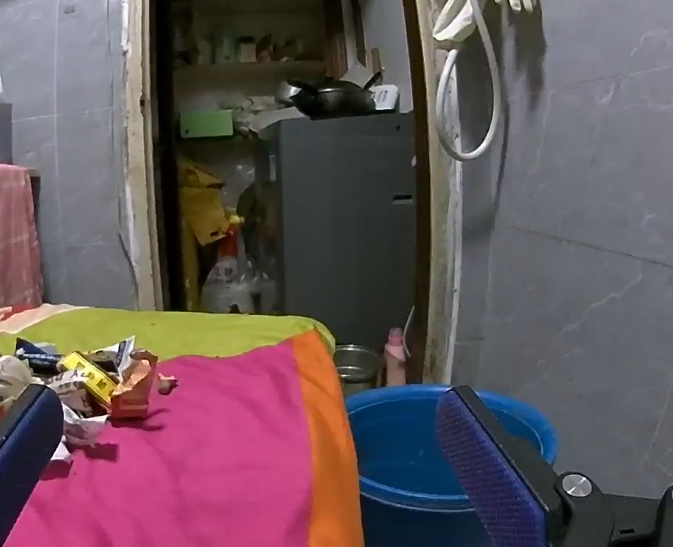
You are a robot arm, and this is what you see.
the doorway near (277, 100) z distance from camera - 211.0 centimeters
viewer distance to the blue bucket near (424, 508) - 33.1 centimeters
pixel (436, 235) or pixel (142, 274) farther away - pixel (436, 235)
